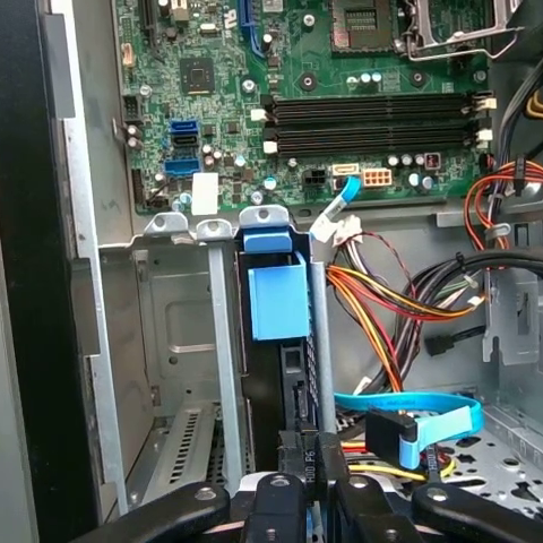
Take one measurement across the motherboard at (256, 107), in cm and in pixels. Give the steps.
True span ≈ 24.0 cm
Opposite edges: (122, 107), (492, 107)
Span in pixels = 492 - 122 = 370 px
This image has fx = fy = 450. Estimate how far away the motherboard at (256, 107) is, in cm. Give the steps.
Distance = focal length · true span / span in pixels = 450 · 24.0 / 370 = 29.2 cm
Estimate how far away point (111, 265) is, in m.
0.247
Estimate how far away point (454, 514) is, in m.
0.095
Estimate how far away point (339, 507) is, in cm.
10.4
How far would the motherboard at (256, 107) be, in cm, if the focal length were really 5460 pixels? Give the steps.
Distance = focal length · true span / span in pixels = 5460 · 24.0 / 370 = 354.2 cm
